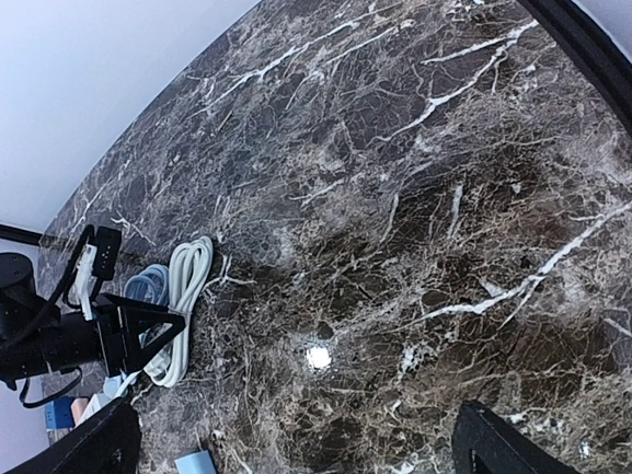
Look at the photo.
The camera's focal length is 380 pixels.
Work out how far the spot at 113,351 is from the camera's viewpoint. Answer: ~314 millimetres.
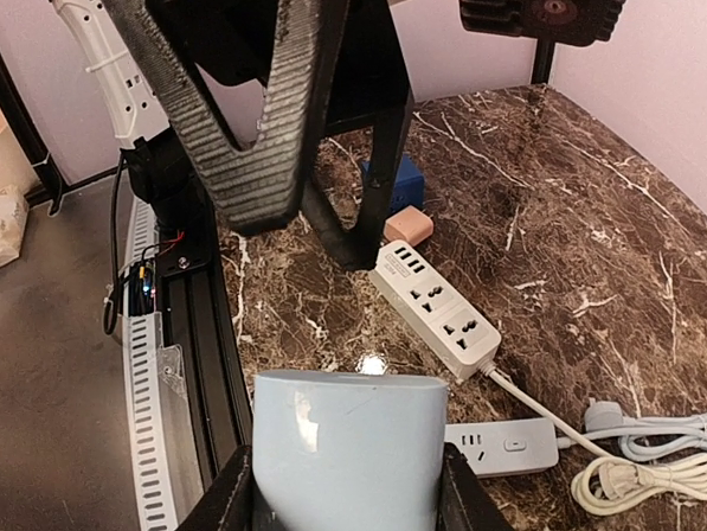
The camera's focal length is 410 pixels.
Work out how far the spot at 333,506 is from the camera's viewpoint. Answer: ~73 millimetres.
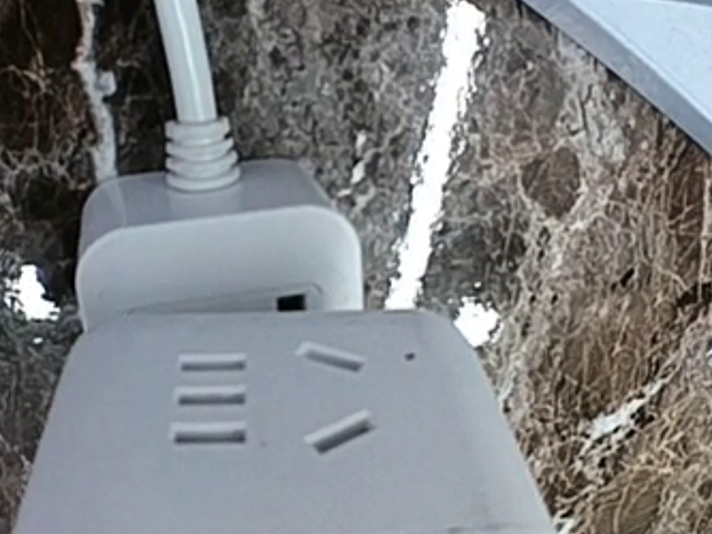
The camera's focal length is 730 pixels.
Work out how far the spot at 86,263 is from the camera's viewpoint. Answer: ~113 millimetres.
